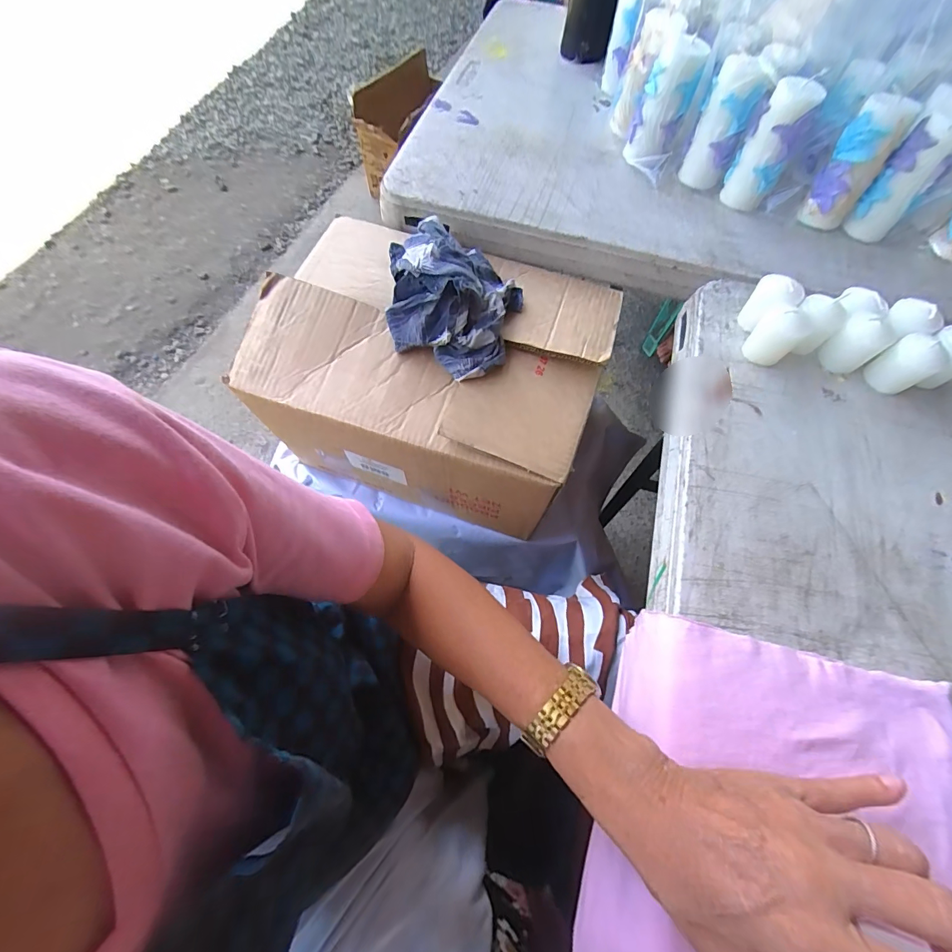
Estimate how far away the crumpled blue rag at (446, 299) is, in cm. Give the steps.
Endpoints: (454, 237), (454, 379)
Physical size ≈ 14.5 cm
Size in pixels = 379 - 237 = 142 px
Focal length ≈ 420 px
Distance from the camera = focal length × physical size / size in pixels = 420 × 14.5 / 142 = 42.9 cm
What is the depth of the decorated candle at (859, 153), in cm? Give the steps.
Endpoints: (900, 95), (807, 226)
Physical size ≈ 17.0 cm
Size in pixels = √((900 - 807)² + (226 - 95)²) = 161 px
Distance from the camera = focal length × physical size / size in pixels = 420 × 17.0 / 161 = 44.3 cm
